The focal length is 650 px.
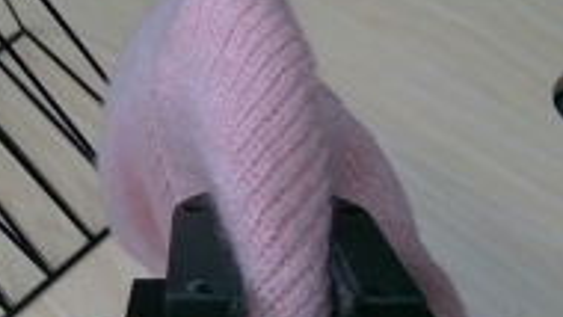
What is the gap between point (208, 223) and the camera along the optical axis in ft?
0.305

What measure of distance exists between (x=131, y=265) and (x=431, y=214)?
164 millimetres

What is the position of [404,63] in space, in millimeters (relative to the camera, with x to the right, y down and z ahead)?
(72, -56, 404)

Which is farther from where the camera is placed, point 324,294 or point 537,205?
point 537,205

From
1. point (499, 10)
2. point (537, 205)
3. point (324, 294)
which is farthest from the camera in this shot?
point (499, 10)

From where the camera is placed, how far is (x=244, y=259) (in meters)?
0.084

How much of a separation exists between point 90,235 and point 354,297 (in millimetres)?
312

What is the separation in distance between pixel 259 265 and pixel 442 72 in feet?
1.094

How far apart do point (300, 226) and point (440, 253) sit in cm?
26.9

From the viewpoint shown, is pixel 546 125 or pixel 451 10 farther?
pixel 451 10

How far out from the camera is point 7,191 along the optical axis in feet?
1.289

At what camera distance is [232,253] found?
8.6 centimetres

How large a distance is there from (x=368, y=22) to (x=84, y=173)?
0.669ft

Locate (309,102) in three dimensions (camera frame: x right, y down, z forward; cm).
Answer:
(0.4, -0.7, 8.9)

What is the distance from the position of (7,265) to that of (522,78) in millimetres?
317

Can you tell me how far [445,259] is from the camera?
1.103 ft

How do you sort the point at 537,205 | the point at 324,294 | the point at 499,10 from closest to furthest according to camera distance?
1. the point at 324,294
2. the point at 537,205
3. the point at 499,10

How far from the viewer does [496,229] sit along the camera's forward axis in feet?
1.120

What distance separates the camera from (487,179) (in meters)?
0.356

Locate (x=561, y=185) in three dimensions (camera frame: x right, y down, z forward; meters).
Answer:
(0.142, 0.014, 0.349)

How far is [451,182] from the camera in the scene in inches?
14.06

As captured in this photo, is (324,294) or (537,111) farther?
(537,111)

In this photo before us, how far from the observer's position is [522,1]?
1.361ft
